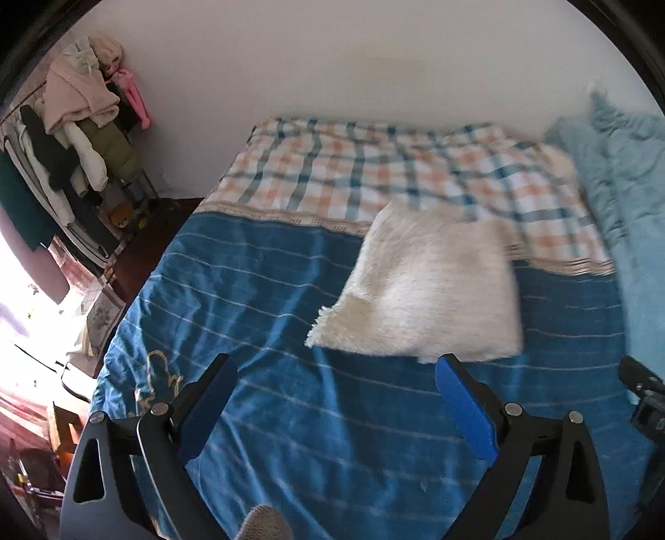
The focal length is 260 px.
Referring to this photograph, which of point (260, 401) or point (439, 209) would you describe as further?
point (439, 209)

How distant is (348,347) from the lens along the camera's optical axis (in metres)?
0.348

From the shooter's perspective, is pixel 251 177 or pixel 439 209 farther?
pixel 251 177

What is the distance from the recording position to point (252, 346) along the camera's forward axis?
39.8cm

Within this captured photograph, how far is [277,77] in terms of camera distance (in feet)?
2.206

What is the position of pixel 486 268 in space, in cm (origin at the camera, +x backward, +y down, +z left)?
(-34.6, -2.2, -23.9)

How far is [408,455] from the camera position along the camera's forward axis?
28.4cm

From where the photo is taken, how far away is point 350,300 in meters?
0.386

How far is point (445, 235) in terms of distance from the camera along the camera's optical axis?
1.279 ft

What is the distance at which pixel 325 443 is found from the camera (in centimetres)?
30.6

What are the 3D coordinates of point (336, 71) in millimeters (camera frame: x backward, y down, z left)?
(-627, -701, -9)

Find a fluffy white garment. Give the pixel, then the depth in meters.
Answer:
(427, 286), 0.349 meters

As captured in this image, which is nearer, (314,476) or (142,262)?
(314,476)

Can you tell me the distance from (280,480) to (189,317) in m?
0.335

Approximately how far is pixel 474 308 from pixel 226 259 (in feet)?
1.534

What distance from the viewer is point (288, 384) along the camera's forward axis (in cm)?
35.9

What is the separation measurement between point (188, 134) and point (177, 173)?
324 mm

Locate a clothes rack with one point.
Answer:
(75,137)

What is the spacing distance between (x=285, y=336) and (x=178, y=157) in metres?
1.280
